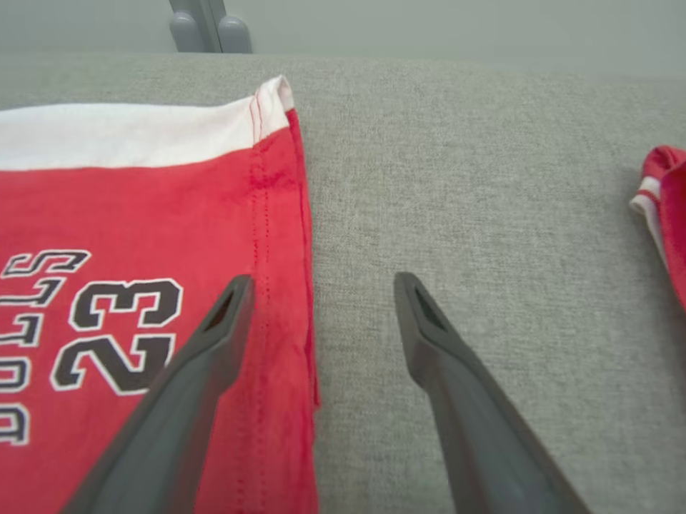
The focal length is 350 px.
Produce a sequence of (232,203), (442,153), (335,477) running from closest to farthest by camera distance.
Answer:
(335,477), (232,203), (442,153)

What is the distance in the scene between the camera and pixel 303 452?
9.5 cm

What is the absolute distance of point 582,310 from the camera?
12.9 centimetres

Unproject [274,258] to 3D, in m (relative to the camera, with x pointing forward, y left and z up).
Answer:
(0.120, 0.024, 0.000)

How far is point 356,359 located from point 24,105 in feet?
0.702

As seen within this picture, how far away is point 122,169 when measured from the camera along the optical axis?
0.438 feet

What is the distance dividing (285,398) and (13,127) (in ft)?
0.509

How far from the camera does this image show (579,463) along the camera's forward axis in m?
0.106

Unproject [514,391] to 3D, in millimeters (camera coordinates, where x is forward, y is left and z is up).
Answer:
(114, -53, -42)

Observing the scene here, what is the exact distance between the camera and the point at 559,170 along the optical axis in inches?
6.35

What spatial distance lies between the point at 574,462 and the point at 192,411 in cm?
10.8

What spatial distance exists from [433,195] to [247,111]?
0.280 feet

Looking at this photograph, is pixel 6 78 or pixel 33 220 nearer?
pixel 33 220

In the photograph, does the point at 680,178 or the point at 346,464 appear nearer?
the point at 346,464

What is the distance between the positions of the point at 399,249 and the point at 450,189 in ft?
0.125

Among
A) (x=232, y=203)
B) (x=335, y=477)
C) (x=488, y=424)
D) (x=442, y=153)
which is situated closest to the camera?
(x=488, y=424)

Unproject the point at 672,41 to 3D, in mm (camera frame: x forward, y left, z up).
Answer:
(444, -406, 266)

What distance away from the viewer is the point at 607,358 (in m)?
0.122

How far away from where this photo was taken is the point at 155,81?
0.185 metres

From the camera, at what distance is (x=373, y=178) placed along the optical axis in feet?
0.498

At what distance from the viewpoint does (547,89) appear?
0.194 metres

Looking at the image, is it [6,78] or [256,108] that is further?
[6,78]

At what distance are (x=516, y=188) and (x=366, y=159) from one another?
0.209 ft
